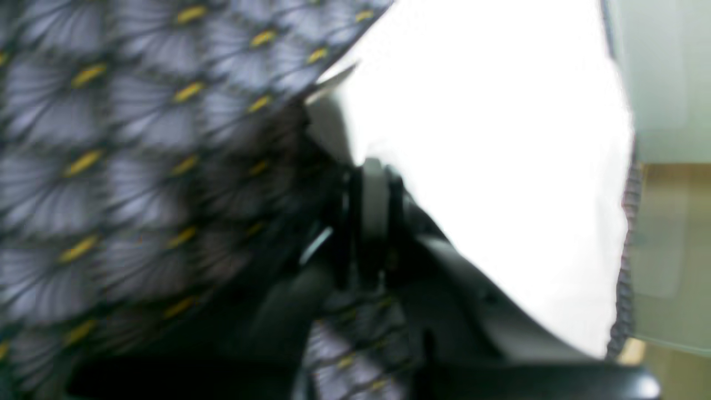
the point at 386,276 → the point at 74,100 length (centimetres)	11
camera-to-point at 386,276 distance (centimetres)	10
the point at 26,164 distance from lens (centimetres)	9
the point at 291,24 distance to camera (centimetres)	14
closer: the point at 245,158 or the point at 133,54	point at 133,54
the point at 74,100 distance from lens (centimetres)	9
